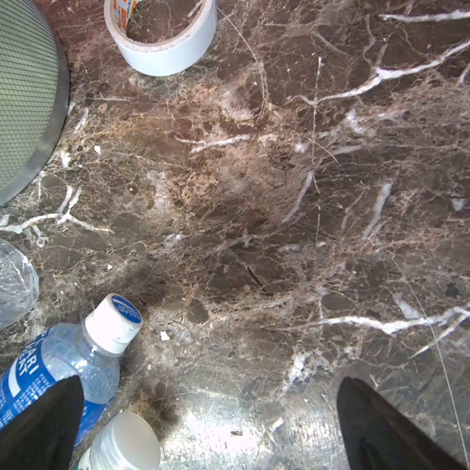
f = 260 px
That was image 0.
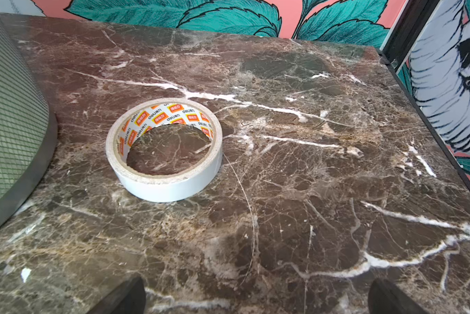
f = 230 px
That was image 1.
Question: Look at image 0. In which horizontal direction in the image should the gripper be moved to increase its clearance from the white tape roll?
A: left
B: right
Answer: B

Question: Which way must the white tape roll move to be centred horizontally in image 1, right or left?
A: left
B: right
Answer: B

